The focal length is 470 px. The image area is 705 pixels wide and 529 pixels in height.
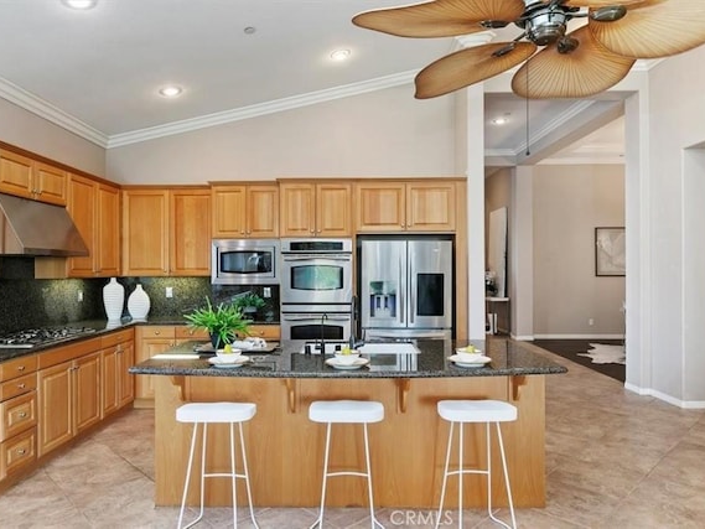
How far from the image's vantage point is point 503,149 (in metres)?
8.61

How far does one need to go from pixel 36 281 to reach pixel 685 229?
611cm

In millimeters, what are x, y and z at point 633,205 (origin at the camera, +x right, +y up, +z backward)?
(3088, 653, -5221)

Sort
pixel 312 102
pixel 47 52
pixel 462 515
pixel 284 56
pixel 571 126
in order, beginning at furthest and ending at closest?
1. pixel 571 126
2. pixel 312 102
3. pixel 284 56
4. pixel 47 52
5. pixel 462 515

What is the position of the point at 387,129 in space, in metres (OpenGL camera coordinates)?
(0.39, 1.55, -5.38)

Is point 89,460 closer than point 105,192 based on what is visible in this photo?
Yes

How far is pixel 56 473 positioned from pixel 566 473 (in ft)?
11.5

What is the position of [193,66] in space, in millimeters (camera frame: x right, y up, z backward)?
(-1391, 1736, -4071)

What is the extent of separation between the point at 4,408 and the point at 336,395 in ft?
6.78

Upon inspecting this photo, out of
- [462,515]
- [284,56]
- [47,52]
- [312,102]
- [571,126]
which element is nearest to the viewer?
[462,515]

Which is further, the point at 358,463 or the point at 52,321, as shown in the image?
the point at 52,321

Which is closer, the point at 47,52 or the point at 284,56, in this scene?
the point at 47,52

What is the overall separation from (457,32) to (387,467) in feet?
7.78

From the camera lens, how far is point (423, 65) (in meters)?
5.13

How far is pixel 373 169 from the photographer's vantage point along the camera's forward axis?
212 inches

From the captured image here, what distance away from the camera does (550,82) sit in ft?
8.52

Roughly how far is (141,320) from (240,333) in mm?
1966

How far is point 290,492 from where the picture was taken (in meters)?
2.80

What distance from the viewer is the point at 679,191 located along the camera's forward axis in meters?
4.70

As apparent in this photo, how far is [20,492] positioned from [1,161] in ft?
7.27

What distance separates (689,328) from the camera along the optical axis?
464cm

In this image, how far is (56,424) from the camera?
11.1ft

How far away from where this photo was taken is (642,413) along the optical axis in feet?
14.9
